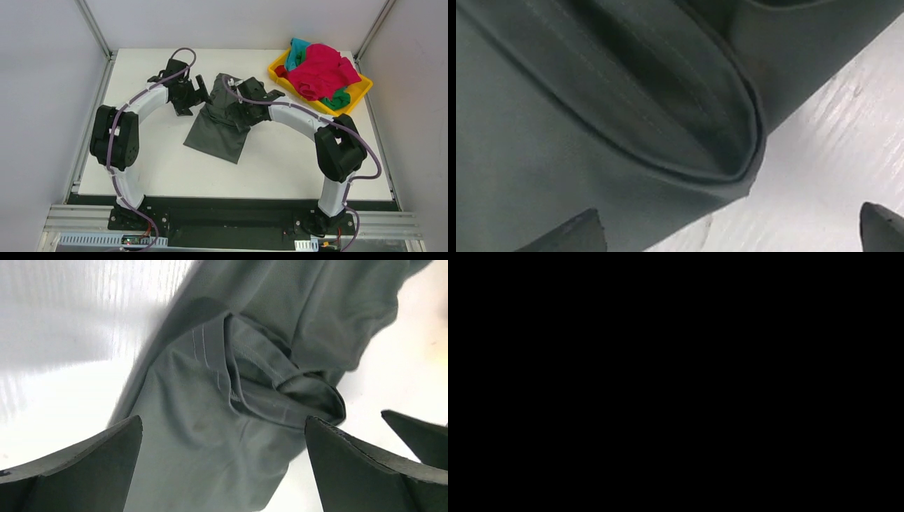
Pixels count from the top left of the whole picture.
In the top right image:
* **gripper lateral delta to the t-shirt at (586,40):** 51mm to the left
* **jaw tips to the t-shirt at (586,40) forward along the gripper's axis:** 58mm
